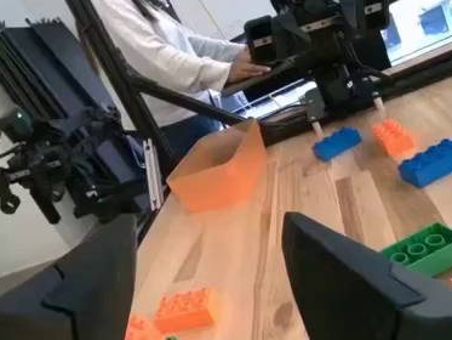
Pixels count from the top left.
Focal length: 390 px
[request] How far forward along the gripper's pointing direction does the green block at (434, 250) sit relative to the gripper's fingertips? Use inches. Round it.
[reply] ~7 inches
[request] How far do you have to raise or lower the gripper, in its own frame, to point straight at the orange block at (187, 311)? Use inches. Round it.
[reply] 9 inches down
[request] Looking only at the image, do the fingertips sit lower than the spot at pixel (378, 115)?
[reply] yes
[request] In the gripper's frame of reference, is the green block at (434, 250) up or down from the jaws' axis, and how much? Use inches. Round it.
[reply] 5 inches down
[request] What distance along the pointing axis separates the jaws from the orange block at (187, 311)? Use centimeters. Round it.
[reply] ~22 centimeters
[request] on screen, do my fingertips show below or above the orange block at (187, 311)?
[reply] above
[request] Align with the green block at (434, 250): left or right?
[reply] right
